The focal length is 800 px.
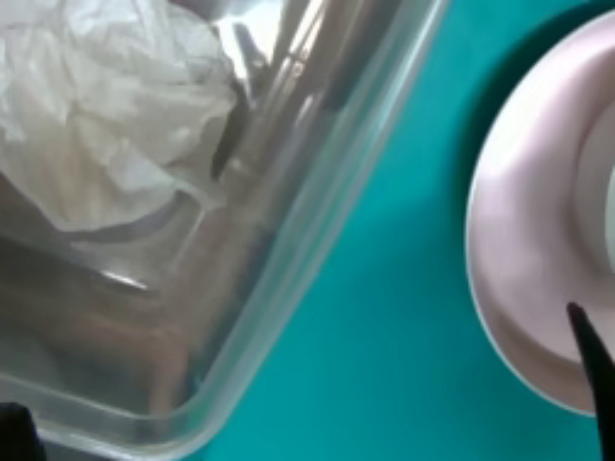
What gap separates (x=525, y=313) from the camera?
1.110 ft

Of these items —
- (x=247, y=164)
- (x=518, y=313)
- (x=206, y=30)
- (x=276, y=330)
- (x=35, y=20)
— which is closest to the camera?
(x=276, y=330)

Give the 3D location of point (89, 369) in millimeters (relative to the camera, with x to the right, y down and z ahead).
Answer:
(-77, 50, 305)

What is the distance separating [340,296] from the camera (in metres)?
0.331

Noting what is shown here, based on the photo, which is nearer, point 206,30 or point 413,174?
point 206,30

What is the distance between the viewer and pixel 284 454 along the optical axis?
0.344m

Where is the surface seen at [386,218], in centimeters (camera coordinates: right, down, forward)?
(3.3, -0.5, 32.6)

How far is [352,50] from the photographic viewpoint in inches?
11.63

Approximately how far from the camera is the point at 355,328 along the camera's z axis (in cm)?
33.6

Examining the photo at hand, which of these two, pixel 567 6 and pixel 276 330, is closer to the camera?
pixel 276 330

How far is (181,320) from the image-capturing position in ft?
1.037

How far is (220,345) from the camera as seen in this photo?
0.230 m

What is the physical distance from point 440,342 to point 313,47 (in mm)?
138

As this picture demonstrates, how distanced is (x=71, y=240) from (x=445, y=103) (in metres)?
0.151

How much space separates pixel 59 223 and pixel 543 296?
0.197 m

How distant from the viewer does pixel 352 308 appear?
333mm

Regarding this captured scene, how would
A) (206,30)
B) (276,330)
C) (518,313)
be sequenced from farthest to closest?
(518,313) > (206,30) > (276,330)

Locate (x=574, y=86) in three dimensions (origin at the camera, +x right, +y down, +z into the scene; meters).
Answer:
(0.109, -0.059, 0.310)

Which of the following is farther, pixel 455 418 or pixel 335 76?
pixel 455 418

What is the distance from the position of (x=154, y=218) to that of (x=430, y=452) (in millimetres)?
161

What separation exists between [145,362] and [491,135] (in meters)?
0.157

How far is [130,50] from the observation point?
0.267 metres

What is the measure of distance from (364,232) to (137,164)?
0.332ft
